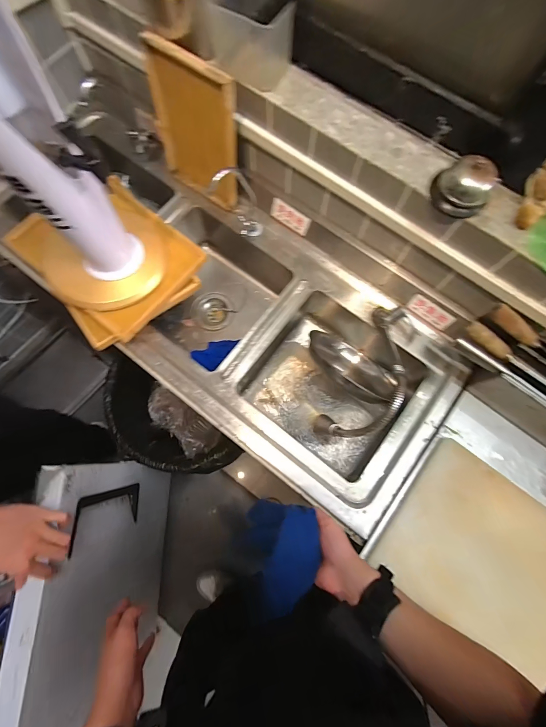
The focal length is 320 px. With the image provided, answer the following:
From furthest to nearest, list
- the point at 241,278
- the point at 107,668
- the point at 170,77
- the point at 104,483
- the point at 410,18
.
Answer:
the point at 241,278, the point at 104,483, the point at 170,77, the point at 410,18, the point at 107,668

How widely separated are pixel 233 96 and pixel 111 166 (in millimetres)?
551

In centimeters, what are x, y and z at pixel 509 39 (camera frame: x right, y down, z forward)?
(31.0, -42.5, 42.4)

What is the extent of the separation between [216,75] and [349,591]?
2.668 ft

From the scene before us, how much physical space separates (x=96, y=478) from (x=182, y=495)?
2.223ft

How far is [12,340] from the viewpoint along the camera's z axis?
4.290ft

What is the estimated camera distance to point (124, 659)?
40.0 centimetres

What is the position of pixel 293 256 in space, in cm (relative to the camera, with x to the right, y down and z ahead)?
(4.9, -25.0, 75.9)

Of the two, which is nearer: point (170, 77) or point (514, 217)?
point (514, 217)

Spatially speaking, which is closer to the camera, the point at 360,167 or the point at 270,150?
the point at 360,167

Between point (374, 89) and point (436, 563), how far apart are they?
866mm

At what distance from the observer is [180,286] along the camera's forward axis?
27.76 inches

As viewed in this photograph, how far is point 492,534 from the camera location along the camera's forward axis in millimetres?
646

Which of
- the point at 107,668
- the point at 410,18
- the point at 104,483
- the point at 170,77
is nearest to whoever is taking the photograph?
the point at 107,668

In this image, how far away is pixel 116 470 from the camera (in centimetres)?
78.1

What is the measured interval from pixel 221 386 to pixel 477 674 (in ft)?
1.81

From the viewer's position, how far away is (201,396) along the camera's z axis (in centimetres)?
68.3

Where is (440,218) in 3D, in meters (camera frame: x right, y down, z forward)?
(0.285, -0.248, 0.550)

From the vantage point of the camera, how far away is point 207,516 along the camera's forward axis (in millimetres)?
1321

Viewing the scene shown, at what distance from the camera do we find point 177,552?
1227 millimetres

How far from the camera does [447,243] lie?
22.83 inches

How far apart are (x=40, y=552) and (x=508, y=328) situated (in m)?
0.87

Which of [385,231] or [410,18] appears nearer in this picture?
[410,18]
